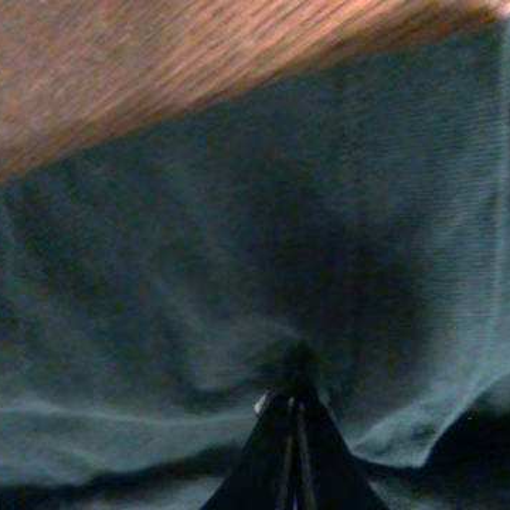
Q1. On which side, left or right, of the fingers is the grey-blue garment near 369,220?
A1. right

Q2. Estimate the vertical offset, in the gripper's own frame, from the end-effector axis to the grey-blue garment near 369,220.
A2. 4.0 cm up

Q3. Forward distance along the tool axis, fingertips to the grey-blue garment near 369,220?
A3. 1.1 cm

